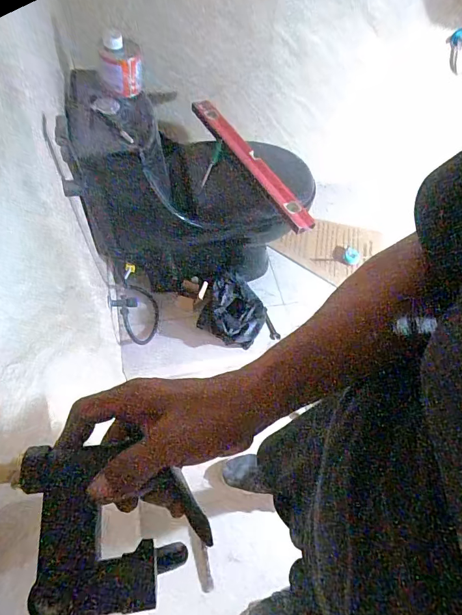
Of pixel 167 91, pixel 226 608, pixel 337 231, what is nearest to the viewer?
pixel 226 608

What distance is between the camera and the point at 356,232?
1.600m

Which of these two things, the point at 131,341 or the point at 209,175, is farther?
the point at 131,341

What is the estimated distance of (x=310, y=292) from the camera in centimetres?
148.7

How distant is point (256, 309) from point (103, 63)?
827 millimetres

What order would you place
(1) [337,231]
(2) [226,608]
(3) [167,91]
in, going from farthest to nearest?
(1) [337,231]
(3) [167,91]
(2) [226,608]

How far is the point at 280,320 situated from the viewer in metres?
1.432

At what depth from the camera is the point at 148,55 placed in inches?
42.05

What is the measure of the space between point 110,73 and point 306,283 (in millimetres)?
932

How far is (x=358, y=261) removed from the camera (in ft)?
5.221

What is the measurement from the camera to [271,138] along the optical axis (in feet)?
5.198

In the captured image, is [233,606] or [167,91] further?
[167,91]

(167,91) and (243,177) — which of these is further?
(167,91)

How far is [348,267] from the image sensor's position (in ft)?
5.191

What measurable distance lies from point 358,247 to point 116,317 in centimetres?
97.8

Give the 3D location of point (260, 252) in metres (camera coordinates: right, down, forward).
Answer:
(0.109, -0.202, 1.455)

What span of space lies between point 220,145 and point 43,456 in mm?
1008

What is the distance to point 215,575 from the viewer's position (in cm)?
110.3

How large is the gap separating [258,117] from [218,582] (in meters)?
1.546

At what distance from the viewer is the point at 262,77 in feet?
4.153

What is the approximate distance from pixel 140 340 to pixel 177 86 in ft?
2.722

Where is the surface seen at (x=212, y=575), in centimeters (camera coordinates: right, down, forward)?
(-5.2, 74.5, 110.1)

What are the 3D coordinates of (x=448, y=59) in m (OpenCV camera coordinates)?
(0.800, -0.915, 1.458)
